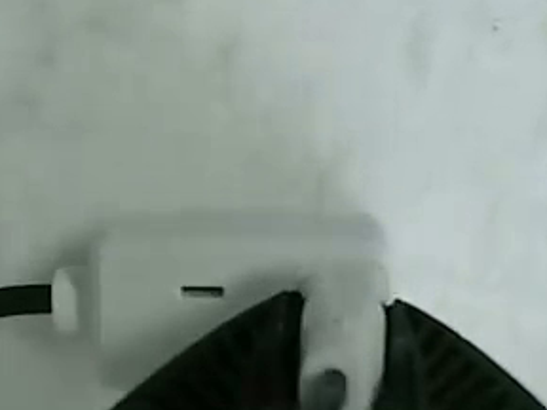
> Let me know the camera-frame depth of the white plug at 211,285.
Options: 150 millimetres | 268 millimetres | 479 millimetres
150 millimetres
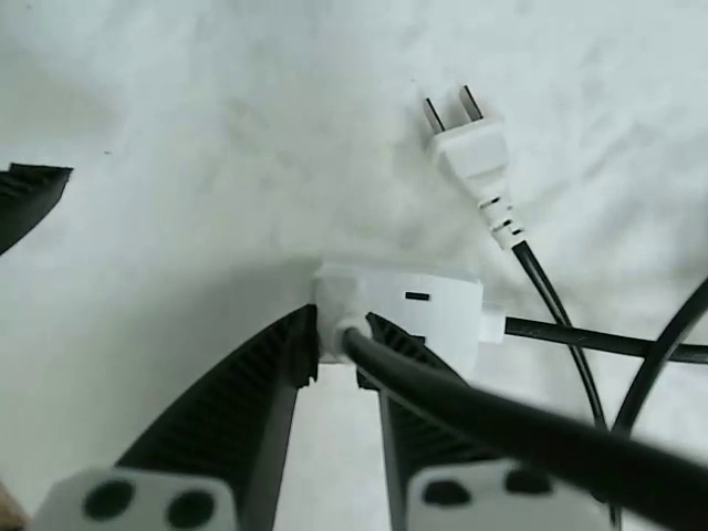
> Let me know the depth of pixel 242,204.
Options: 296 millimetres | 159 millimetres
159 millimetres
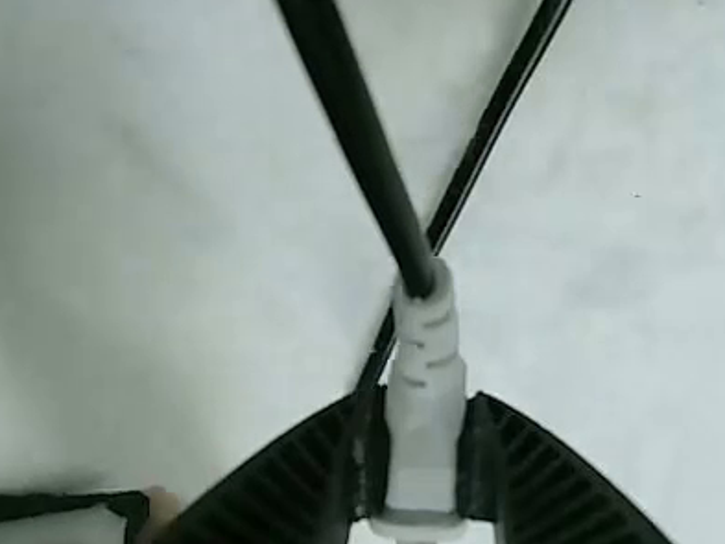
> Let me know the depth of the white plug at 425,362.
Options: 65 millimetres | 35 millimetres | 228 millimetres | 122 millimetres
122 millimetres
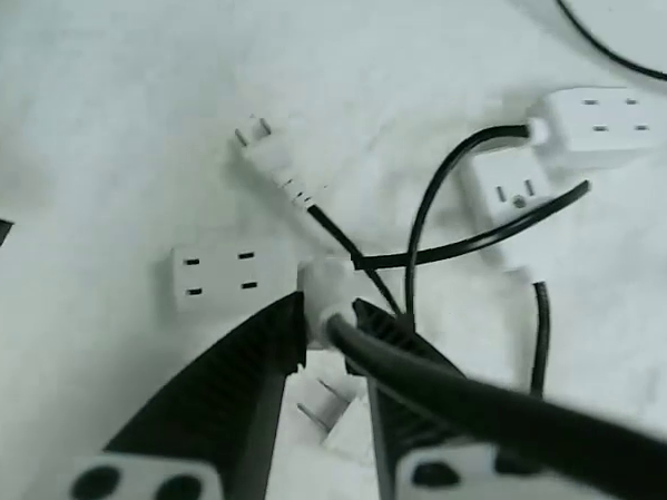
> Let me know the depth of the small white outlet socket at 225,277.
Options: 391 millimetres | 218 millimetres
218 millimetres
